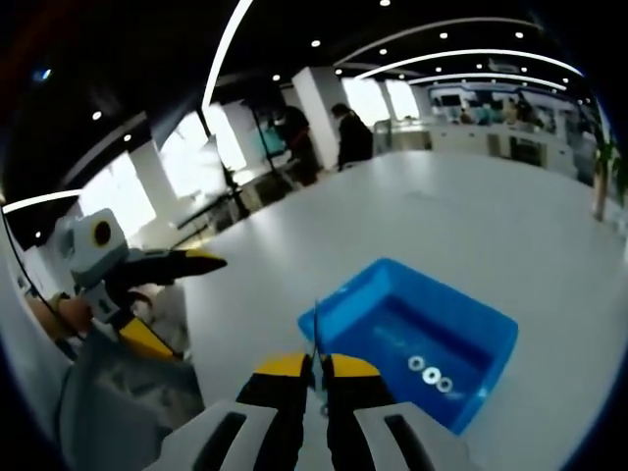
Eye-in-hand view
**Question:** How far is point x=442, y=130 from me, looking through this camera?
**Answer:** 184.8 centimeters

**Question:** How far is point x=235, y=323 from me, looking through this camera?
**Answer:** 29.0 centimeters

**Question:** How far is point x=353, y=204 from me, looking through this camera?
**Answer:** 53.5 centimeters

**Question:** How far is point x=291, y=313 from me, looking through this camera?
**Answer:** 27.8 centimeters

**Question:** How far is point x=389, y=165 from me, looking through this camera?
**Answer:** 79.7 centimeters

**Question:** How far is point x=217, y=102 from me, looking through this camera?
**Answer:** 288.4 centimeters

